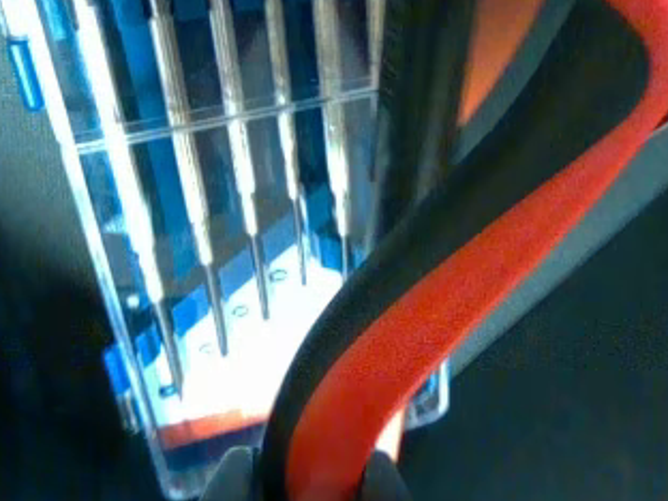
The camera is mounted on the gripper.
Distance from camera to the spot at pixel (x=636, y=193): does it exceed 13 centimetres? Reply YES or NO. YES
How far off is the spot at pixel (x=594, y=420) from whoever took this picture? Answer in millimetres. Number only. 174
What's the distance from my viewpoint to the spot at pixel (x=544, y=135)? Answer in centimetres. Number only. 6.6
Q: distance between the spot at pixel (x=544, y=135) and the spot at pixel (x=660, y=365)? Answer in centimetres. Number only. 12.9
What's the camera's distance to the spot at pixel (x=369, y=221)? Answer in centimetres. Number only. 14.3
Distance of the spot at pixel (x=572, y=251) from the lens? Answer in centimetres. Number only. 20.5
